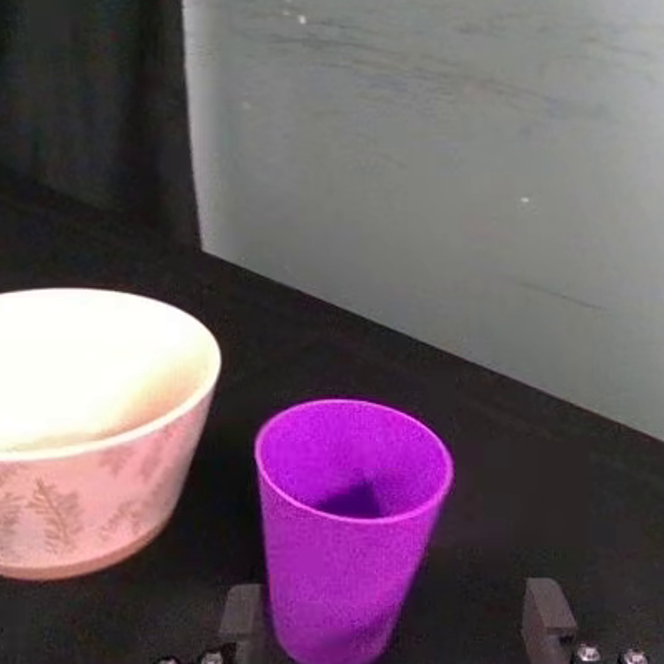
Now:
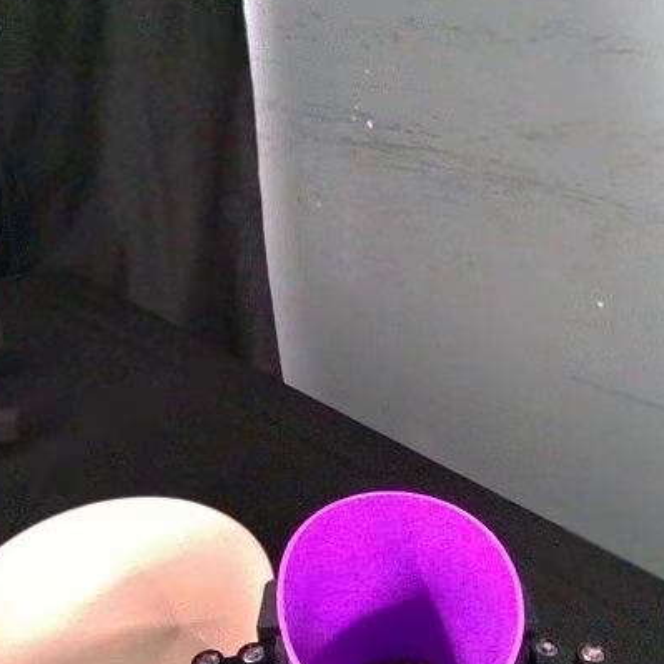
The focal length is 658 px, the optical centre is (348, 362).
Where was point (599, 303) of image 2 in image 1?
[523, 199]
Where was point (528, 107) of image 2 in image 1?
out of view
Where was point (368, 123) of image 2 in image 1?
[301, 19]
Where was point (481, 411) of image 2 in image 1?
[407, 316]
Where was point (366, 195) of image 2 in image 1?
[297, 95]
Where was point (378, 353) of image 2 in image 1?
[305, 262]
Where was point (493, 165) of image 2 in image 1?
[426, 60]
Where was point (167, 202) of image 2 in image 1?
[86, 91]
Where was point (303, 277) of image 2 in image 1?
[229, 185]
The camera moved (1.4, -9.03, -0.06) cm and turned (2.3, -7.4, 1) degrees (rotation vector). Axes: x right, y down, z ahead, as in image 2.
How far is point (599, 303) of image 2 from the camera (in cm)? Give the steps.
Match in image 1: (523, 199)
Lens distortion: small
With the camera's turn undone = (523, 199) rotated by (-2.3, 7.4, -1) degrees = (613, 216)
Shift in y = 216 − 303 = -87 px
Pixels from centre = 216 − 362 = -146 px
Depth = (focal length × move down − pixels from centre × move ahead) ÷ shift = (658 × (-9.03) − (-146) × (-0.06)) ÷ (-87) = (-5941.74 − 8.76) ÷ (-87) = -5950.5 ÷ (-87) = 68.4 cm
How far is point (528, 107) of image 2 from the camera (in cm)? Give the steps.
Match in image 1: out of view, so can't triangulate
Depth ≈ 66.5 cm
